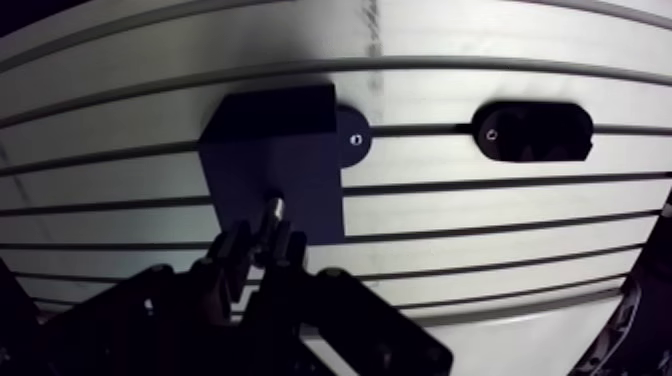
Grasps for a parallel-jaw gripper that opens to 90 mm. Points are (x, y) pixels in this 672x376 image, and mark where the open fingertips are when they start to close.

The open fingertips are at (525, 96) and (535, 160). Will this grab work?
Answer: Yes

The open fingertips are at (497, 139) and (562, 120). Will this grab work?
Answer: No

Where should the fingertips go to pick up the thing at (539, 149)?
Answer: [[537, 82], [542, 168]]

